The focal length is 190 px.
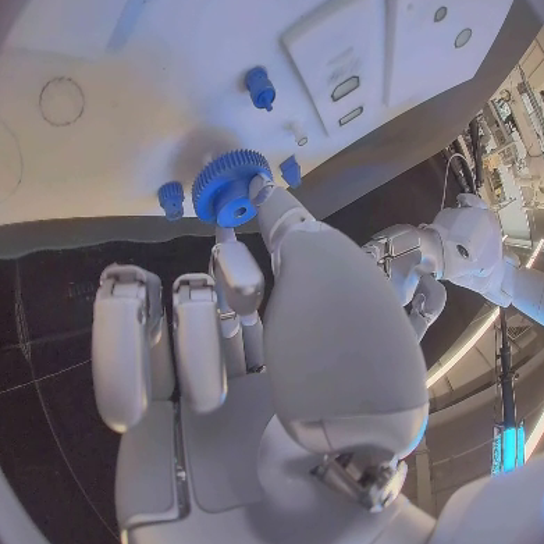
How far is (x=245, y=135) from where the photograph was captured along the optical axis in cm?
12.9

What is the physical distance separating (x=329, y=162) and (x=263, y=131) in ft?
0.448

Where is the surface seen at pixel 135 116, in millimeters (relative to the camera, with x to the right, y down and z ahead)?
(-72, -64, 69)

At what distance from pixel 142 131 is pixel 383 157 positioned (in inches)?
15.02

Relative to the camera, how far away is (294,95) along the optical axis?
0.107m

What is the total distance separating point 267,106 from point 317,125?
0.286ft

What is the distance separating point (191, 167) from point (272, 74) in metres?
0.083

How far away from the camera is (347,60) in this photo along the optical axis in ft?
0.262

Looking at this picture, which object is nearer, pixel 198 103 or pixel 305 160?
pixel 198 103

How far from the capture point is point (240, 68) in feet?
0.248

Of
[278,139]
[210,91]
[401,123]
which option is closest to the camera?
[210,91]

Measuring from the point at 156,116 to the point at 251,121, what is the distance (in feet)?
0.217

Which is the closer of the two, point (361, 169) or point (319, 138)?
point (319, 138)

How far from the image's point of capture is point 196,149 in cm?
11.8

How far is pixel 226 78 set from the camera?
78mm

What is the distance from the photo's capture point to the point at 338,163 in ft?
0.826

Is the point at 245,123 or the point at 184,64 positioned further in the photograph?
the point at 245,123

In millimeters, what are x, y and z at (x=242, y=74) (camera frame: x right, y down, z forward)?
(-17, -87, 80)

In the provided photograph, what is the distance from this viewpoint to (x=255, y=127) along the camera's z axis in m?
0.124

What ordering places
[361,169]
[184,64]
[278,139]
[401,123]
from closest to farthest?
[184,64] < [278,139] < [401,123] < [361,169]

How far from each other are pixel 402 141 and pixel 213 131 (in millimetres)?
318

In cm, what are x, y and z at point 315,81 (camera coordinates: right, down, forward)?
(2.7, -9.6, 9.2)

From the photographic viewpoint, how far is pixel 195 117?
3.65 inches
